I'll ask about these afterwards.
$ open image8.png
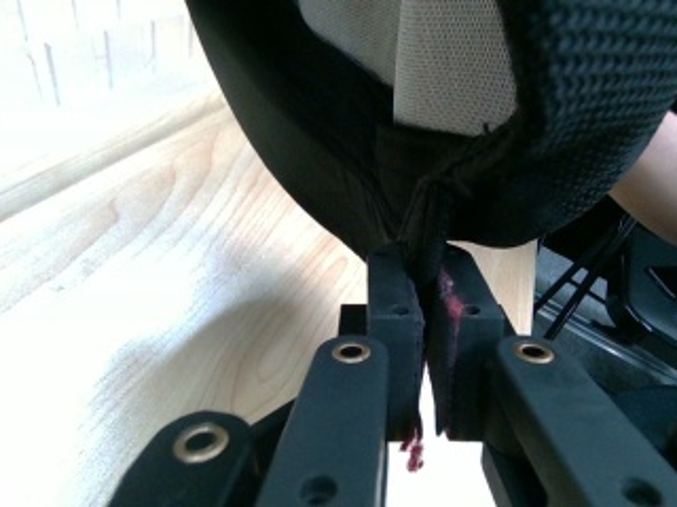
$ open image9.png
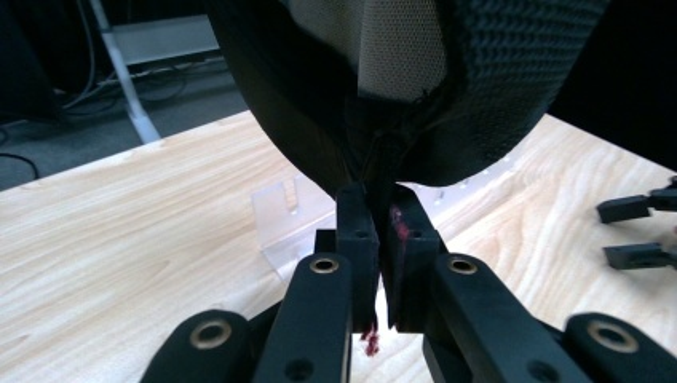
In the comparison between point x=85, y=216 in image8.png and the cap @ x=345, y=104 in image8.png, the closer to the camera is the cap @ x=345, y=104 in image8.png.
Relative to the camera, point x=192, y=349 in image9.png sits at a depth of 2 inches.
